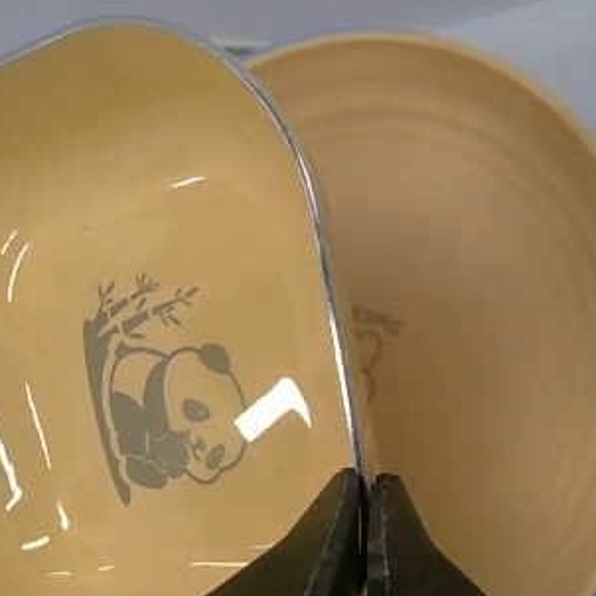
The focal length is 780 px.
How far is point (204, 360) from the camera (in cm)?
18.3
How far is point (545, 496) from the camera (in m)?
0.208
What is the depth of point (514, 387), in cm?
21.6
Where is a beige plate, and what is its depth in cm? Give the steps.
Position in the image: (498, 273)
Endpoints: (410, 36), (591, 593)
Size in the image = √((591 - 410)² + (593 - 36)²) = 586 px
Actual size ≈ 15.1 cm
Distance = focal length · actual size / size in the image = 780 · 15.1 / 586 = 20.1 cm
